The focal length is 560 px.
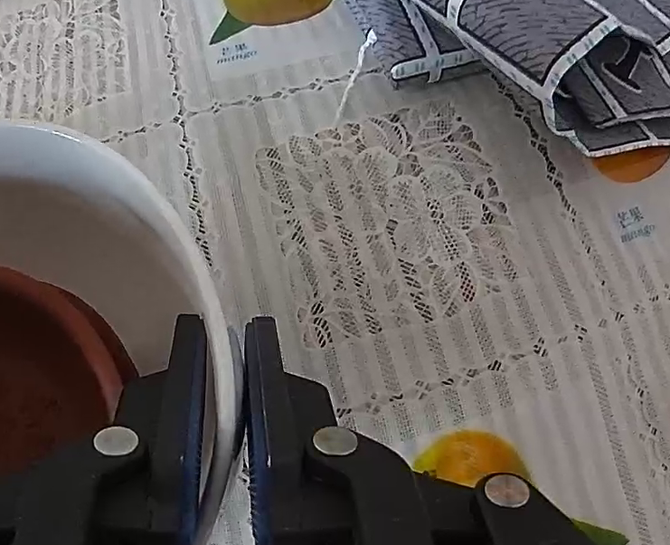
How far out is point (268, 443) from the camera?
8.4cm

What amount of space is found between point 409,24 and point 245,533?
0.581 feet

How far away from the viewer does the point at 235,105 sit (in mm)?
207

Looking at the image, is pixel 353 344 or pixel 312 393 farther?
pixel 353 344

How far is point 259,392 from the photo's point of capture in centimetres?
9.5

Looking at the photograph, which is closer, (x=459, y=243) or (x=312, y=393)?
(x=312, y=393)

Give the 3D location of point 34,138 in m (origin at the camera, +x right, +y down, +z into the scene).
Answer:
(-0.068, -0.030, 0.111)

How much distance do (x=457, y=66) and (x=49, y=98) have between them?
6.82 inches

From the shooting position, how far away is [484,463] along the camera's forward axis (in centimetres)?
15.7

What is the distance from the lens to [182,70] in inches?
8.45

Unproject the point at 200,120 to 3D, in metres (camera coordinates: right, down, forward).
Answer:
(-0.051, -0.058, 0.204)

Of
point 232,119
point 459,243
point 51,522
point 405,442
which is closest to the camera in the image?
point 51,522

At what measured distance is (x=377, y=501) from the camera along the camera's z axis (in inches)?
2.82

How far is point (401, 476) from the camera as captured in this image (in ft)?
0.25

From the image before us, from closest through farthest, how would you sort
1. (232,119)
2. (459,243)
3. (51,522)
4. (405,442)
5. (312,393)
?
1. (51,522)
2. (312,393)
3. (405,442)
4. (459,243)
5. (232,119)

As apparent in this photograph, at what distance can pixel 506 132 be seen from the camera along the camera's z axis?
0.638 ft

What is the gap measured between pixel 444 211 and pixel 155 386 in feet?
0.40

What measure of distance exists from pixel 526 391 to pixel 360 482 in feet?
0.34

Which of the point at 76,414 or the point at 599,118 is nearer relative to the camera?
the point at 76,414

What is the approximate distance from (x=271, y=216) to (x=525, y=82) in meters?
0.09

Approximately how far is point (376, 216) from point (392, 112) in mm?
43

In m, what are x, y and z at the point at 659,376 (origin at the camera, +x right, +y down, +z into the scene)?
(0.109, 0.037, 0.161)

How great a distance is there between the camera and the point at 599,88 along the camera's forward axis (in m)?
0.17
